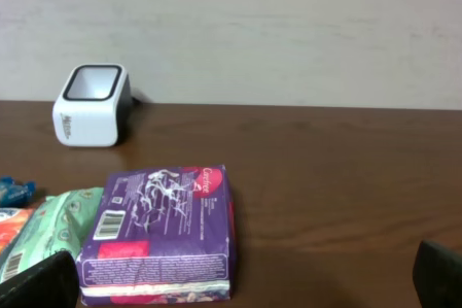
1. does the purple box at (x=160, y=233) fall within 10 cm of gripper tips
no
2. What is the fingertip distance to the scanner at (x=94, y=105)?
approx. 41.6 cm
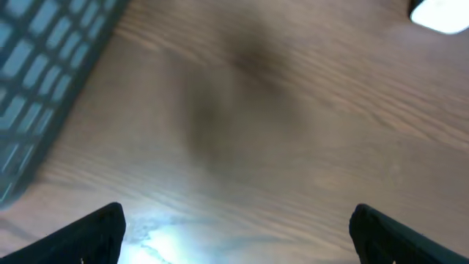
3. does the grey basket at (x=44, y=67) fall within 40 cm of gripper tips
yes
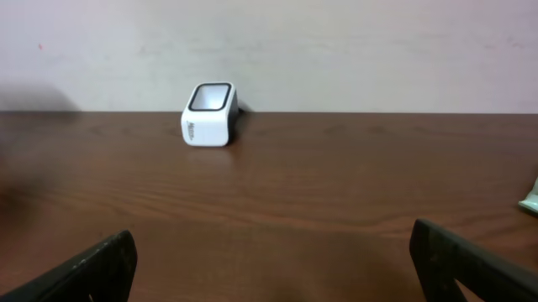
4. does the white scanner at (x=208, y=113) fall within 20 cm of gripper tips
no
